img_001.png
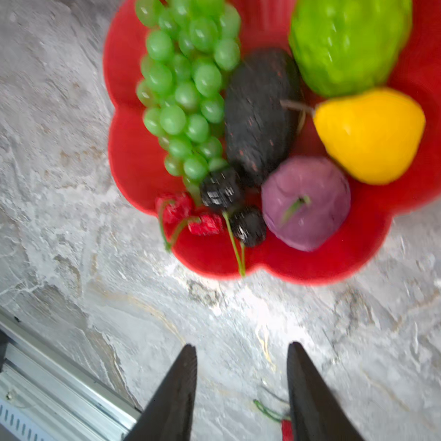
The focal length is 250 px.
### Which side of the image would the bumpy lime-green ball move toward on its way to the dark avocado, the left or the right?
left

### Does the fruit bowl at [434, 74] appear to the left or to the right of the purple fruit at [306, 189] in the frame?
right

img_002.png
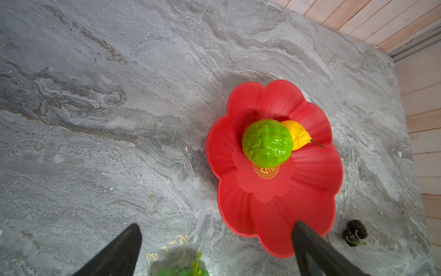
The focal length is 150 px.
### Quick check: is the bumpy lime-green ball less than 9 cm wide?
yes

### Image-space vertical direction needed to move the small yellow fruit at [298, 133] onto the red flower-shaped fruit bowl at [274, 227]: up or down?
down

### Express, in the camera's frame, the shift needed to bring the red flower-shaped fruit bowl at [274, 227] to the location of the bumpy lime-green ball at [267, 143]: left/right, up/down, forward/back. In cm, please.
left: 2.2 cm / up: 12.5 cm / back: 2.8 cm

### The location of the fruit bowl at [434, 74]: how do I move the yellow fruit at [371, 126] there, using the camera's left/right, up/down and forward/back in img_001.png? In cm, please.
right: 4.2 cm / up: 3.1 cm / forward: 0.8 cm

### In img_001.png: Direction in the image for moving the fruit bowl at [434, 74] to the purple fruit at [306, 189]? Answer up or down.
down

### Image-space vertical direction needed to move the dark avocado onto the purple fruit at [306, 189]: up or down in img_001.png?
down

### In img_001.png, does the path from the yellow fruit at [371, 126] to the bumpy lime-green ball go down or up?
up

